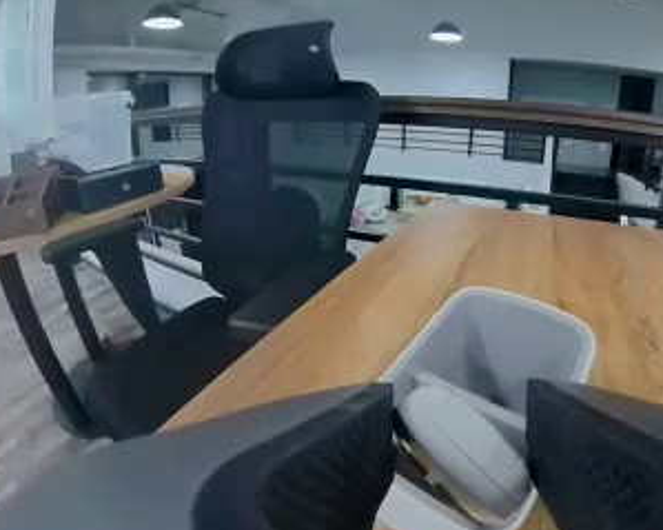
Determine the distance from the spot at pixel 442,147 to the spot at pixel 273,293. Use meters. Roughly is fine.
6.34 meters
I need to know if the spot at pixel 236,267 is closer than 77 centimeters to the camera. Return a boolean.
false
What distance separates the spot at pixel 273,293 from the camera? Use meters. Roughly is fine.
0.46 meters
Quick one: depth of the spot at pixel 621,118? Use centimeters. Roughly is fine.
50 centimeters
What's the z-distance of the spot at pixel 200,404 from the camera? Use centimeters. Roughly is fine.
28 centimeters
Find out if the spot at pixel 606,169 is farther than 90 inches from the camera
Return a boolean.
true
